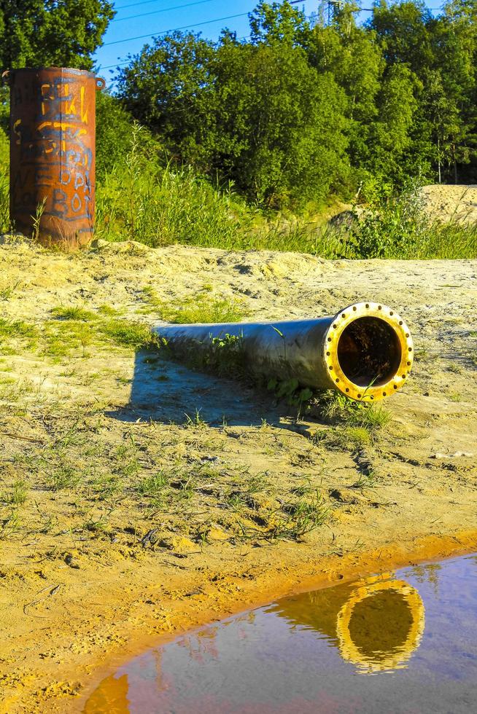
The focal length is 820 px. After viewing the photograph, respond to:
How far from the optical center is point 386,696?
95.8 inches

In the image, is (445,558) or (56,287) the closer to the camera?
(445,558)

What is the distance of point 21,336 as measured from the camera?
21.7 feet

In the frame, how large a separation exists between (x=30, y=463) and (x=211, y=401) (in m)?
1.57

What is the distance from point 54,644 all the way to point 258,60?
27.1 m

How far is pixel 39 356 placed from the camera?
620 cm

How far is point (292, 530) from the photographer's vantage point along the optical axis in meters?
3.63

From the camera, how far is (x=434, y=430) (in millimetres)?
5074

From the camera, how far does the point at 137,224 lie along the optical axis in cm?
972

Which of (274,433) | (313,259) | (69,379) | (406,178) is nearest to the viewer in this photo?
(274,433)

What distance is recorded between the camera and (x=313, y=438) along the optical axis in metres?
4.82

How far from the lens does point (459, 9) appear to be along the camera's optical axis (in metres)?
51.5

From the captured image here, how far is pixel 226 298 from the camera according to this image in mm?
7812

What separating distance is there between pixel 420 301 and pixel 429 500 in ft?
13.3

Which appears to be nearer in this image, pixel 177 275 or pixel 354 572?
pixel 354 572

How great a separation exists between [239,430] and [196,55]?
25.7 meters

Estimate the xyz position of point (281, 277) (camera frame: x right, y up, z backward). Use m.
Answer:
(0.45, 0.83, -8.58)

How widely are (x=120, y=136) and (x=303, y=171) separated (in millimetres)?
7455

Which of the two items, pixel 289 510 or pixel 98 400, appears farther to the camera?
pixel 98 400

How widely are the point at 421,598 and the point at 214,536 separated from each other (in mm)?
906

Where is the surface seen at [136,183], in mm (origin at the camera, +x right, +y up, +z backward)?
(-1323, 2252, -10703)

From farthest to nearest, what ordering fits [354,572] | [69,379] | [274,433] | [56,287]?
[56,287], [69,379], [274,433], [354,572]

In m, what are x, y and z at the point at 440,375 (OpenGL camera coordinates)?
(1.49, -0.14, -6.07)
